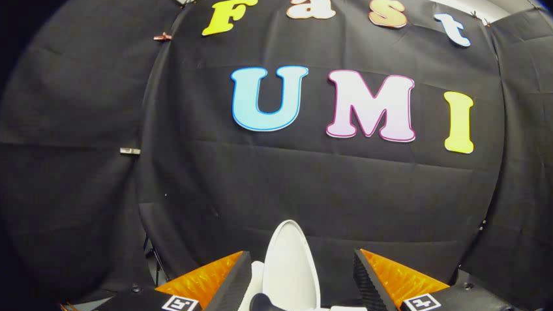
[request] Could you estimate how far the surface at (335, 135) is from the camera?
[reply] 806 mm.
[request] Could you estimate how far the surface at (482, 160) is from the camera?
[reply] 603 mm.
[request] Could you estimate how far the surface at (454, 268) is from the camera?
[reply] 657 mm.
